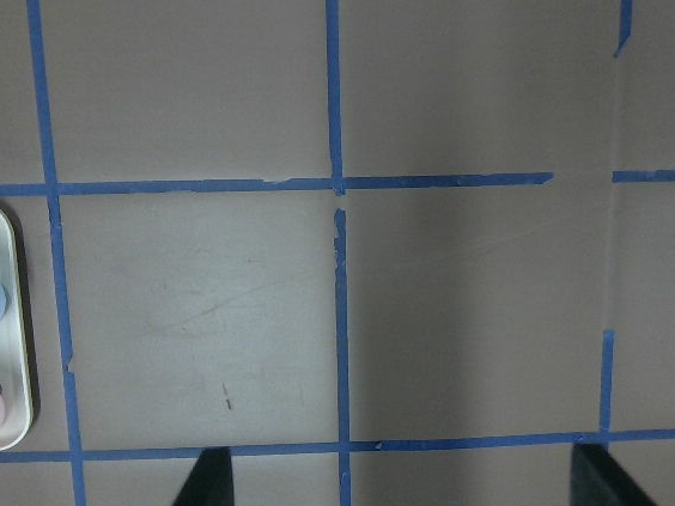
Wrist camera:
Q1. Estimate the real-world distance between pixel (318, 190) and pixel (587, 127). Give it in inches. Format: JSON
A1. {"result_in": 9.3}

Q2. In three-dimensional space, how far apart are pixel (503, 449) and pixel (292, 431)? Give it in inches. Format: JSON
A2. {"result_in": 7.7}

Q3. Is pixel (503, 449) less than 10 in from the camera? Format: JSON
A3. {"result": false}

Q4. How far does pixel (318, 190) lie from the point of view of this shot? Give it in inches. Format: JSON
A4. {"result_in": 18.7}

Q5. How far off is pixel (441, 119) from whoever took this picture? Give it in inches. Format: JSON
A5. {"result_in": 18.4}

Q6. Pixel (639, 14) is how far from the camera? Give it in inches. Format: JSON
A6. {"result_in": 17.9}

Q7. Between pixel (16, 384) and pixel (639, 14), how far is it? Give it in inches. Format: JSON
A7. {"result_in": 24.4}

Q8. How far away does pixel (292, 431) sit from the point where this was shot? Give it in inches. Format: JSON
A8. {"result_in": 19.9}

